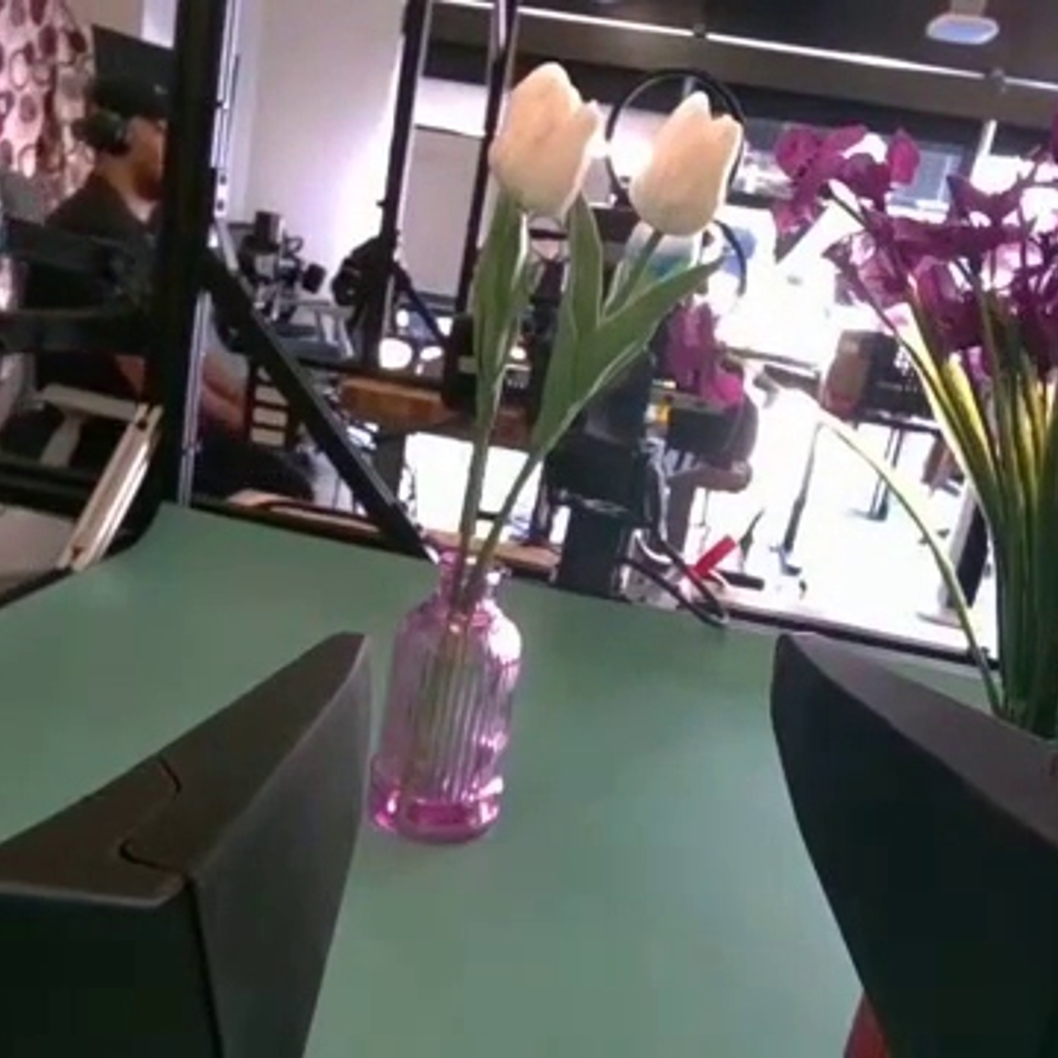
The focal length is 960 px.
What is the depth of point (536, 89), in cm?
33.7
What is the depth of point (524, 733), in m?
0.548
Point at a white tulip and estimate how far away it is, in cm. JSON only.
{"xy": [677, 192], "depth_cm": 34.5}
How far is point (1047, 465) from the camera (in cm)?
26.3
